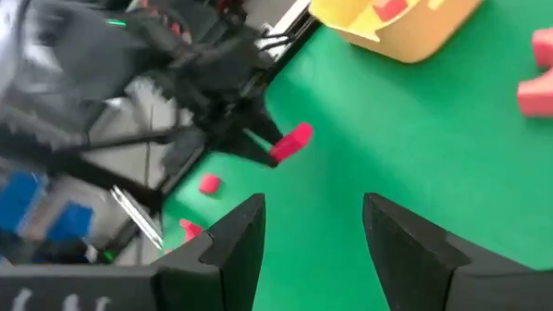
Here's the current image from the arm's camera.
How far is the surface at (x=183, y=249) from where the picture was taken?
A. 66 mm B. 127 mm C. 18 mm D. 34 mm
A.
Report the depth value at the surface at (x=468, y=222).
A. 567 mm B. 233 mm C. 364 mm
B.
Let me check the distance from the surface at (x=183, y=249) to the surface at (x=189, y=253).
3 mm
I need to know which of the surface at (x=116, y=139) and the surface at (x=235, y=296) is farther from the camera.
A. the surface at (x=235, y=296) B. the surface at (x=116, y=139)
B.
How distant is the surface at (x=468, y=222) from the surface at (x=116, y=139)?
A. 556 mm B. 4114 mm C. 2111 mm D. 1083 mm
A.
